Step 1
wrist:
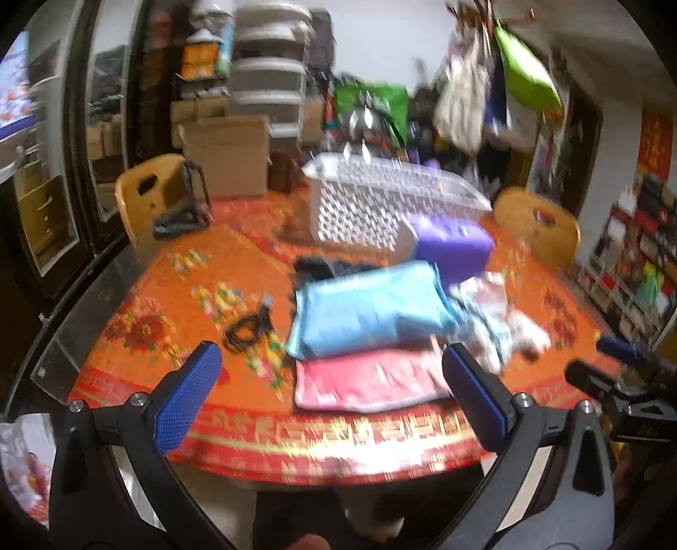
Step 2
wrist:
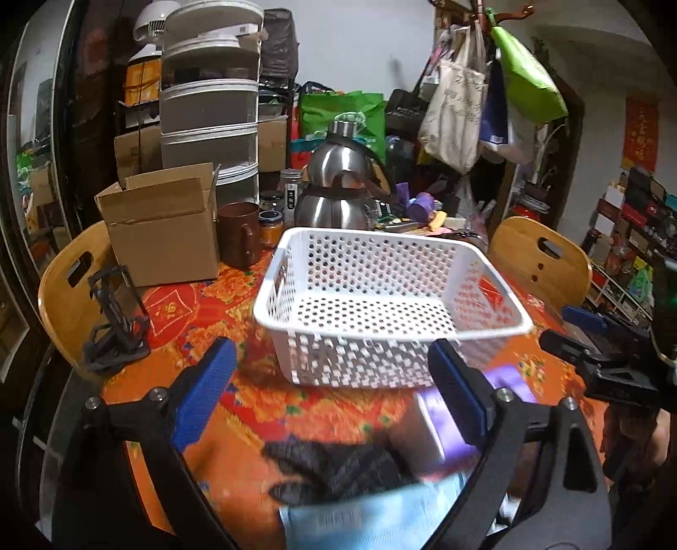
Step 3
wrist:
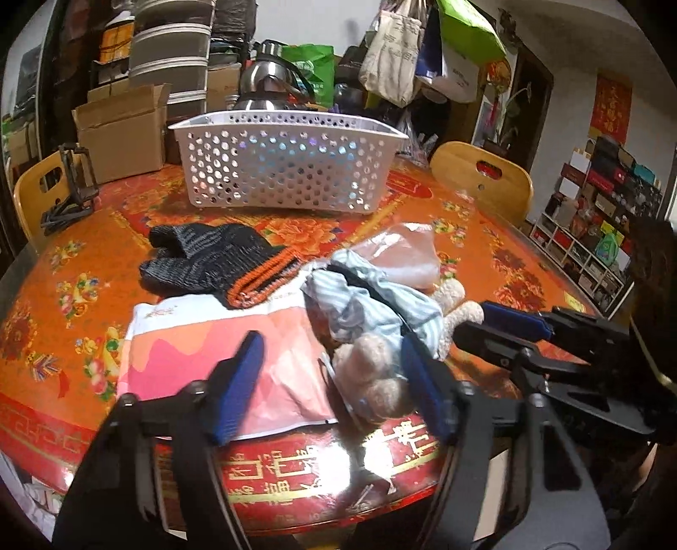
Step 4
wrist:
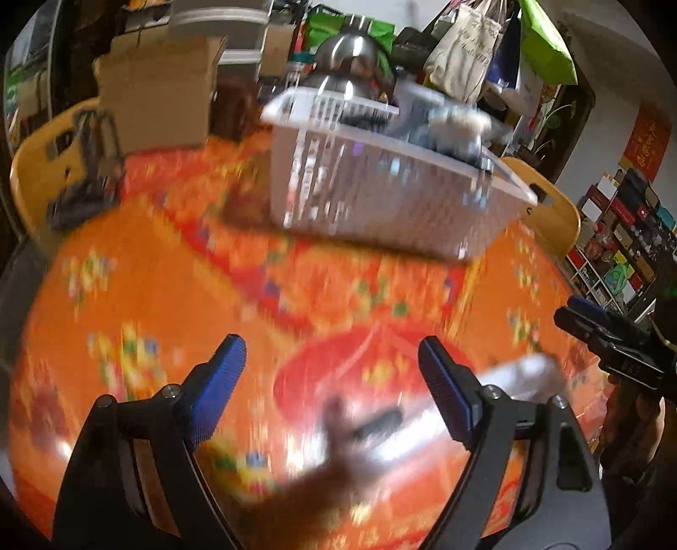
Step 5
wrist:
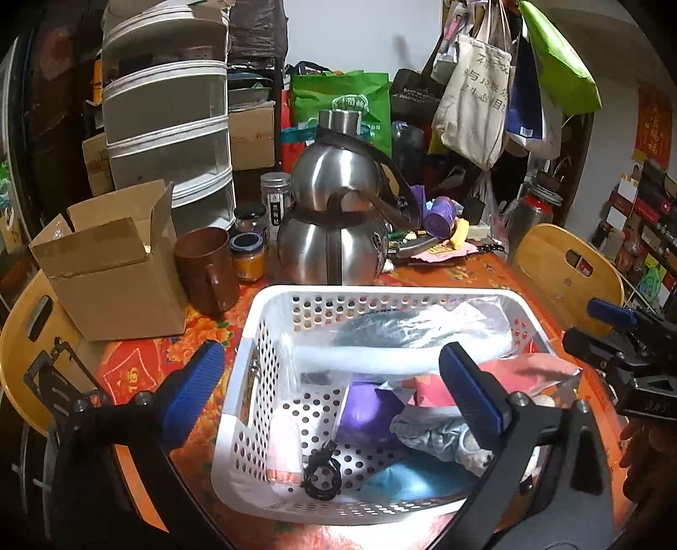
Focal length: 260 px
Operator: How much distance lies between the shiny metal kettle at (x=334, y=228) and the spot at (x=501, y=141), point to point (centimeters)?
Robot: 63.3 cm.
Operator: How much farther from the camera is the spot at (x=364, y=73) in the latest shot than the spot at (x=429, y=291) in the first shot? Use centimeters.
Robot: 52.5 cm.
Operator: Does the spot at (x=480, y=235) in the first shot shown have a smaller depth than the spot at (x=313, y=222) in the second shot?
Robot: Yes.
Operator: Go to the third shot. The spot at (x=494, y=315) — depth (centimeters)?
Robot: 15.8 cm.
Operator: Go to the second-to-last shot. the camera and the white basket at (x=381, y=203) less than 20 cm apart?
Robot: No.
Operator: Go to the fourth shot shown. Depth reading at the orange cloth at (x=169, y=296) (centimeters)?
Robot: 19.1 cm.
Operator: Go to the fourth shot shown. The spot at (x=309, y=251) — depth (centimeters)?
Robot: 26.4 cm.
